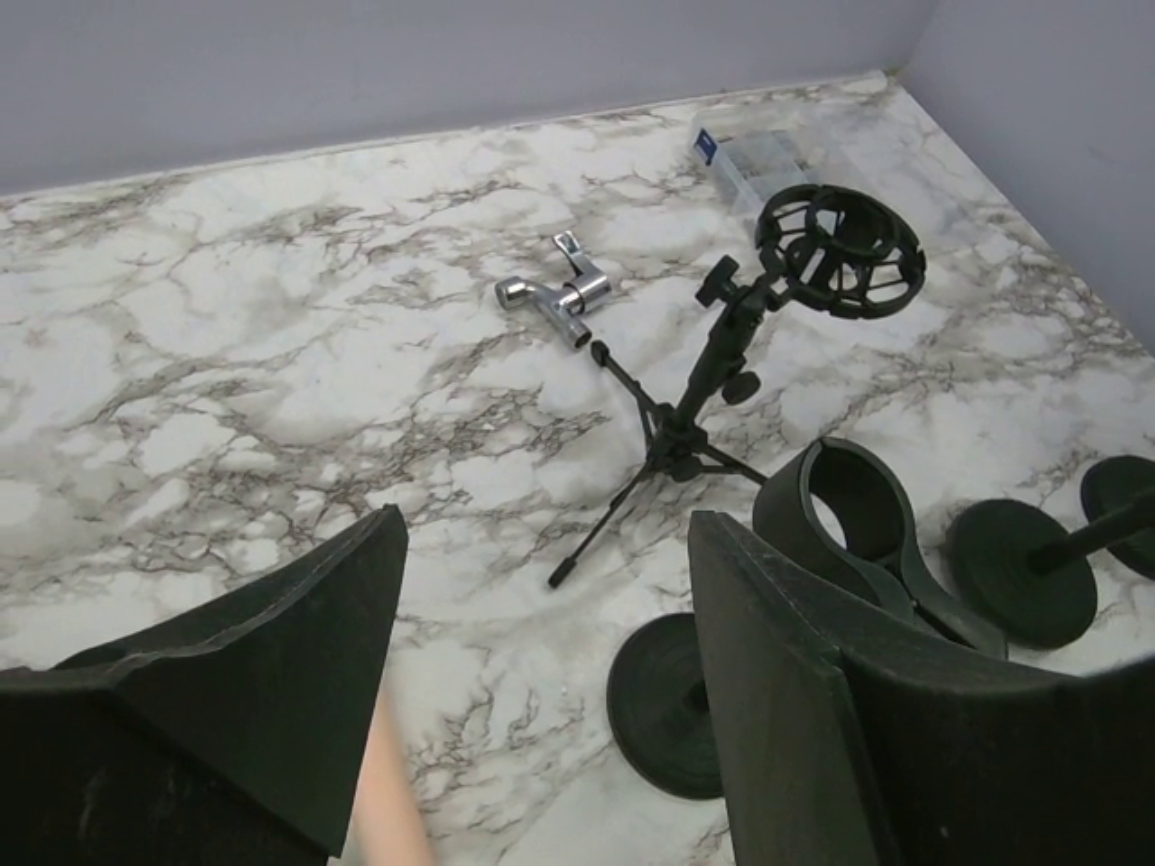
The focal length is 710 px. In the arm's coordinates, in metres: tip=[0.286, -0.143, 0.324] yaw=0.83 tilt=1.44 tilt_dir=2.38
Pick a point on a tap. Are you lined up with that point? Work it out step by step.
Tap: at (587, 289)
Spot straight below the gripper: (477, 754)
Gap right in the picture ≈ 0.059 m
Gap up in the picture ≈ 0.339 m
Picture right, in the arm's axes = (cos(yaw), sin(yaw)) = (cos(0.83), sin(0.83)) = (0.675, 0.738)
Picture up, in the arm's axes = (-sin(yaw), cos(yaw)) = (-0.738, 0.675)
Move = gap right × picture right + gap up × picture up = 0.059 × (0.675, 0.738) + 0.339 × (-0.738, 0.675) = (-0.210, 0.272) m
Goal = tip + move = (0.286, -0.143) + (-0.210, 0.272) = (0.076, 0.129) m
Length of the move = √((-0.210)² + 0.272²) = 0.344 m
Lined up (within 0.02 m)? 0.344 ≥ 0.02, so no
